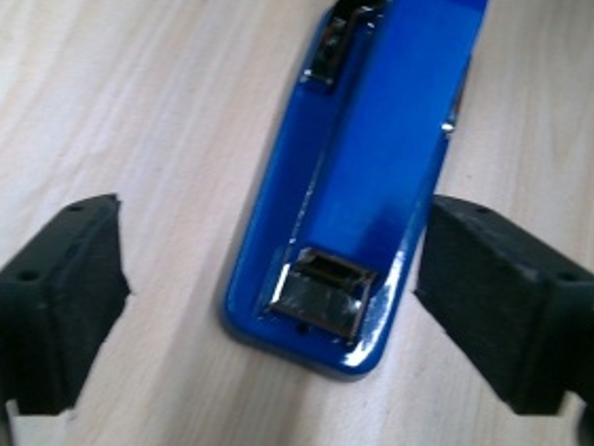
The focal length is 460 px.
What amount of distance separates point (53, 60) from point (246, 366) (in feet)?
0.41

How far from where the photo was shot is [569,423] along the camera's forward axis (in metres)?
0.15

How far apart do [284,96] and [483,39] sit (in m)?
0.09

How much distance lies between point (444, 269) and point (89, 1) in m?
0.16

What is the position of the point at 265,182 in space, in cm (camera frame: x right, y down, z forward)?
(-1.0, -1.3, 14.6)

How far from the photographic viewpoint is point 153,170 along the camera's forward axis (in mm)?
149

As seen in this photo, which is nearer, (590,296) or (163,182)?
(590,296)

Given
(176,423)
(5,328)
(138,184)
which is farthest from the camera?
(138,184)

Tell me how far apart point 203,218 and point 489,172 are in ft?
0.34

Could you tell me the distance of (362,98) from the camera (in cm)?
13.1

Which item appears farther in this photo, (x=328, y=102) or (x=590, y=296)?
(x=328, y=102)

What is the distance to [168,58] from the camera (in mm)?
165

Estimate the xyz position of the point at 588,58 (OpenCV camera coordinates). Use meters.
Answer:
(0.120, -0.068, 0.205)

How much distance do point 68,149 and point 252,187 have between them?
2.47 inches

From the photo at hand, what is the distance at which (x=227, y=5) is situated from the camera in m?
0.18

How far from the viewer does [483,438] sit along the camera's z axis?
142 mm

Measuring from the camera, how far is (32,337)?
65mm

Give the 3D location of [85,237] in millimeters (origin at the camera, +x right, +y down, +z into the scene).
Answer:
(-38, 3, 78)

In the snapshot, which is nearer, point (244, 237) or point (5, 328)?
point (5, 328)

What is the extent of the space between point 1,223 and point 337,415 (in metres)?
0.12

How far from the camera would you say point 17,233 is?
0.13 m

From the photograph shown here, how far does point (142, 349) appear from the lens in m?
0.13

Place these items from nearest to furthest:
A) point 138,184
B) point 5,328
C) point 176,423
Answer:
point 5,328, point 176,423, point 138,184
